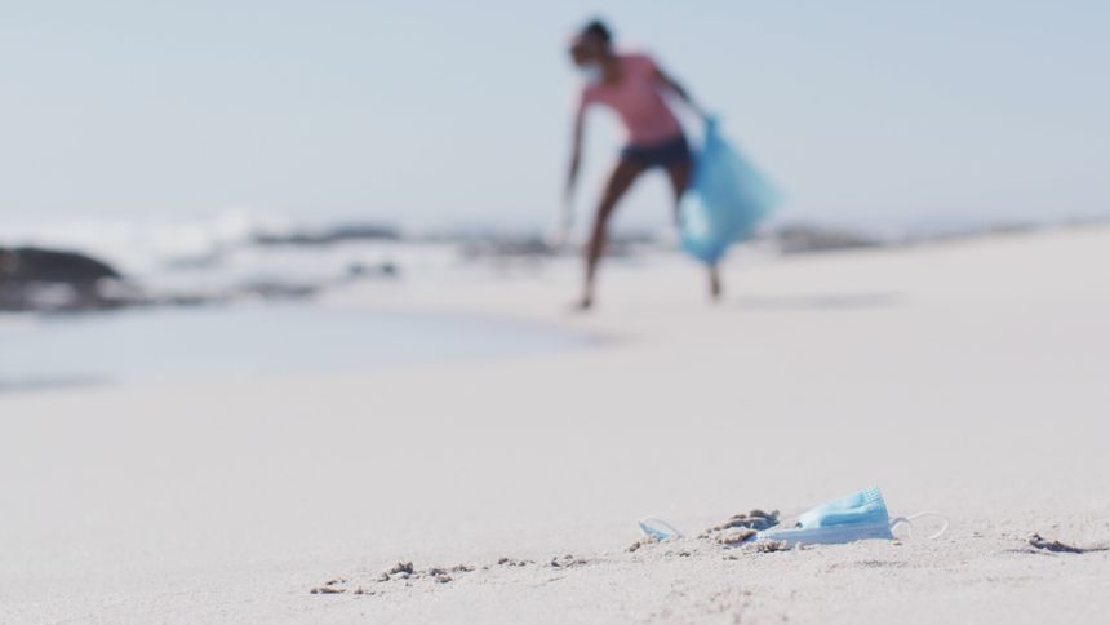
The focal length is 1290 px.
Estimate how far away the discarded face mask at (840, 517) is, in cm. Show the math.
Endpoints: (756, 535), (949, 524)
Real span ≈ 27.6 cm
Span in the image = √((949 - 756)² + (535 - 524)²) = 193 px
Depth = focal length · real span / span in the image = 1290 · 27.6 / 193 = 184.5 cm
